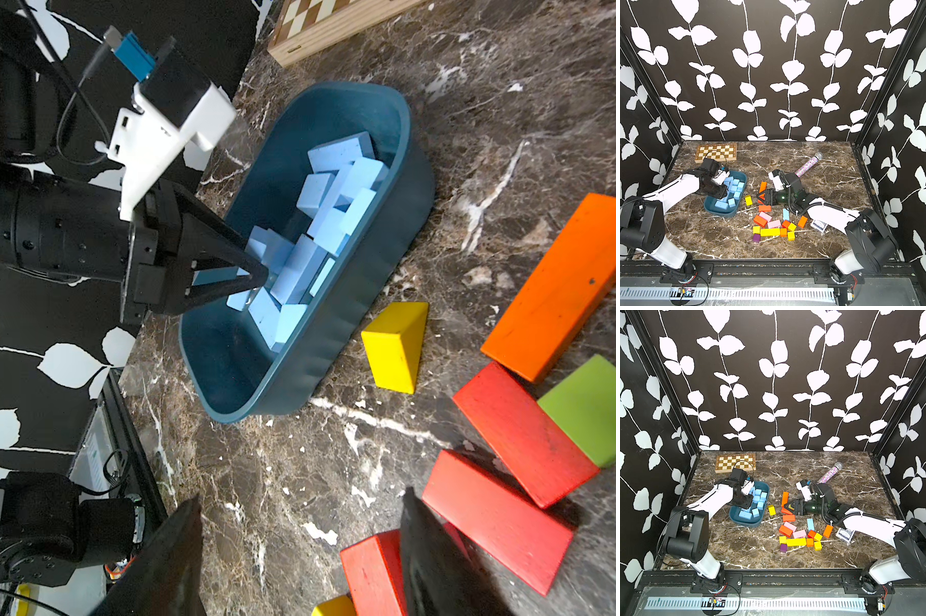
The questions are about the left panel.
The red blocks seen at x=500, y=517 measures 3.0 cm across.
